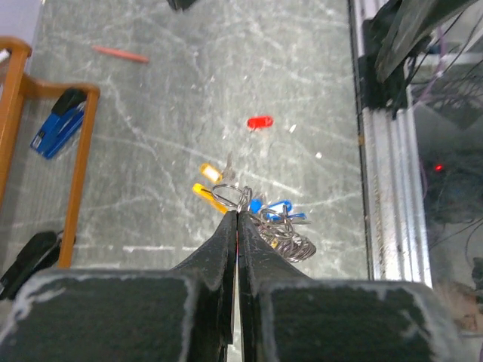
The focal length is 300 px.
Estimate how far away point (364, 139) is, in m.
0.543
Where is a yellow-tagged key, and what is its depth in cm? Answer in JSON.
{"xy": [210, 173], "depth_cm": 55.5}
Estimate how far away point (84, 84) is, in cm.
58.9
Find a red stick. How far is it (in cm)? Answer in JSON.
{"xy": [118, 53], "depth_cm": 64.3}
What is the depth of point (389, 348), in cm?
3.1
